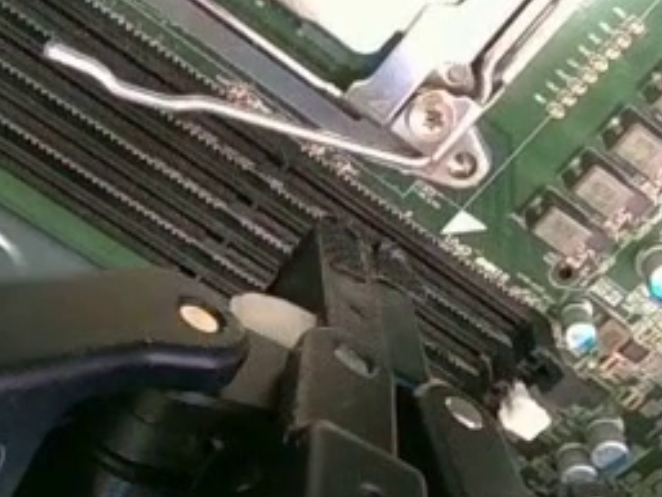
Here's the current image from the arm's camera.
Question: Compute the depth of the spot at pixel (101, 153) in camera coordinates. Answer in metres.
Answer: 0.194m

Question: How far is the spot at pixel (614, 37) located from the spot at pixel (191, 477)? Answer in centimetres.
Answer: 11.7cm

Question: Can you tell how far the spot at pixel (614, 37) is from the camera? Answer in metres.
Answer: 0.184m

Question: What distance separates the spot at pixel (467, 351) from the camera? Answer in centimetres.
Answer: 21.3cm

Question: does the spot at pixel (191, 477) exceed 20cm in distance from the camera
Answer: No

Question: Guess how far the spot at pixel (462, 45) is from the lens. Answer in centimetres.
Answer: 18.0cm

